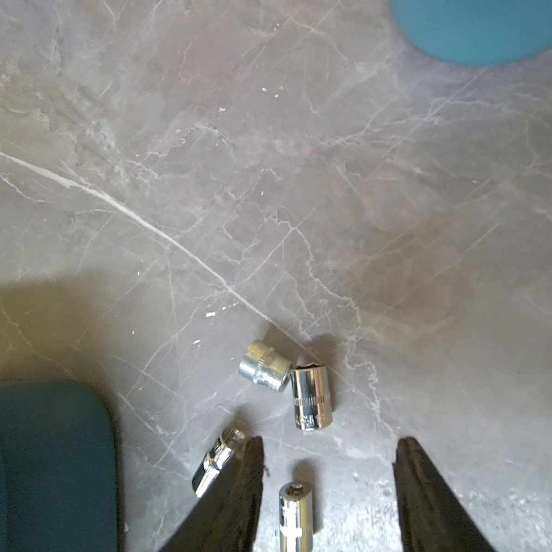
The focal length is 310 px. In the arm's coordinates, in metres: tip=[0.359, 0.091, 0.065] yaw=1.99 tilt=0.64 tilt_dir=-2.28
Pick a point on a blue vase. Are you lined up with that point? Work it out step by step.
Blue vase: at (465, 31)
Going straight down, the gripper lands at: (357, 402)
Error right in the image ≈ 0.051 m
Error up in the image ≈ 0.147 m
Image right, in the arm's axes = (cos(yaw), sin(yaw)) = (cos(1.99), sin(1.99)) = (-0.407, 0.913)
Image up, in the arm's axes = (-sin(yaw), cos(yaw)) = (-0.913, -0.407)
Move = error right × image right + error up × image up = 0.051 × (-0.407, 0.913) + 0.147 × (-0.913, -0.407) = (-0.155, -0.013) m
New position = tip + move = (0.359, 0.091) + (-0.155, -0.013) = (0.204, 0.078) m
Length of the move = √((-0.155)² + (-0.013)²) = 0.156 m
Lined up (within 0.02 m)? 0.156 ≥ 0.02, so no
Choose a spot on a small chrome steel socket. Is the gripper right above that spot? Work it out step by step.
Small chrome steel socket: at (232, 438)
Going straight down, the gripper lands at: (357, 402)
Error right in the image ≈ -0.064 m
Error up in the image ≈ -0.020 m
Image right, in the arm's axes = (cos(yaw), sin(yaw)) = (cos(1.99), sin(1.99)) = (-0.407, 0.913)
Image up, in the arm's axes = (-sin(yaw), cos(yaw)) = (-0.913, -0.407)
Move = error right × image right + error up × image up = -0.064 × (-0.407, 0.913) + (-0.020) × (-0.913, -0.407) = (0.044, -0.050) m
New position = tip + move = (0.359, 0.091) + (0.044, -0.050) = (0.403, 0.041) m
Length of the move = √(0.044² + (-0.050)²) = 0.067 m
Lined up (within 0.02 m)? 0.067 ≥ 0.02, so no
